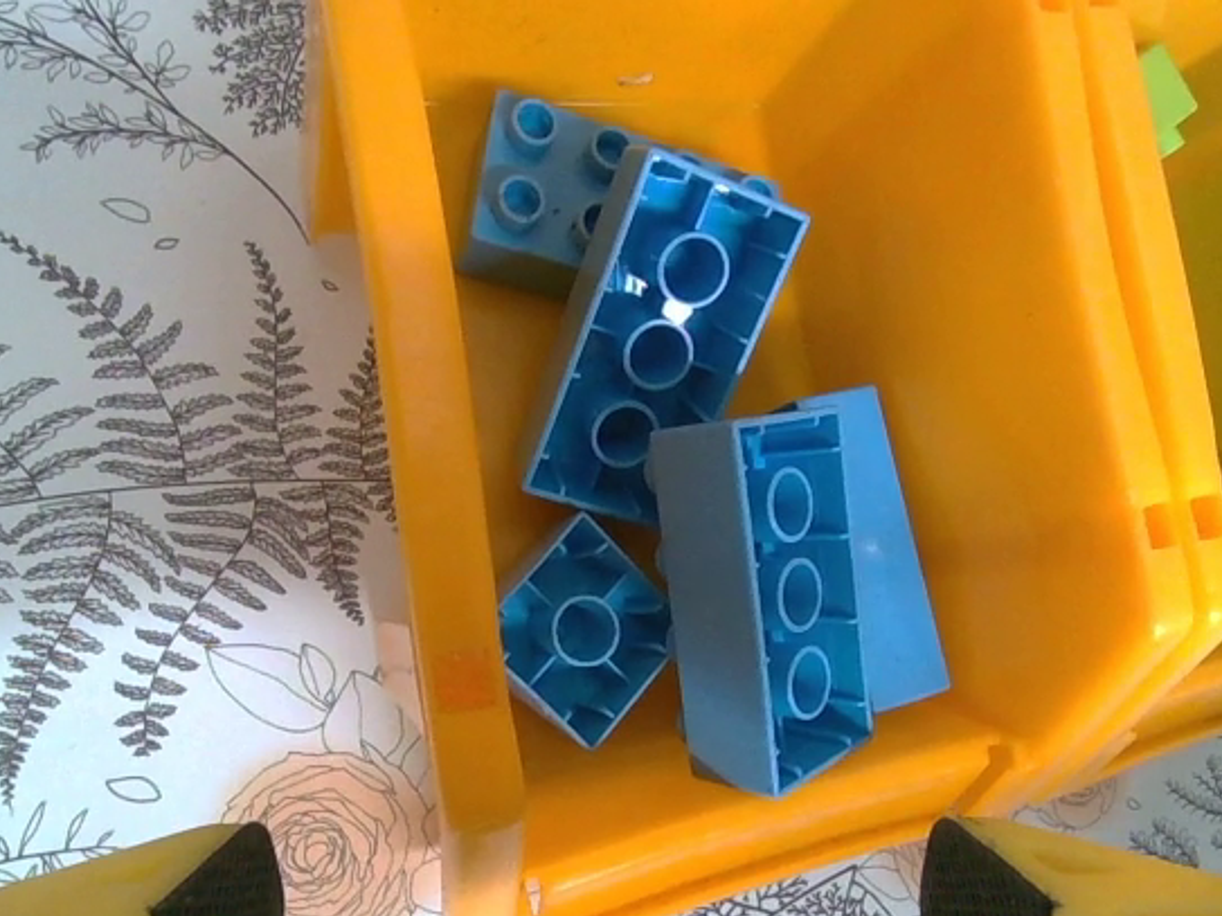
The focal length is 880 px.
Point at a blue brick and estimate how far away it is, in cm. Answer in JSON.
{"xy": [583, 617], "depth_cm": 16.6}
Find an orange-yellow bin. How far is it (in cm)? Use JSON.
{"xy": [964, 280], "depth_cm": 16.0}
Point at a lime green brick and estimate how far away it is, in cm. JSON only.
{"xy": [1169, 91], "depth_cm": 21.2}
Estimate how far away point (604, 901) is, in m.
0.146
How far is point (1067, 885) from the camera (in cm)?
7.3
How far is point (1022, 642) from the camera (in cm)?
16.1
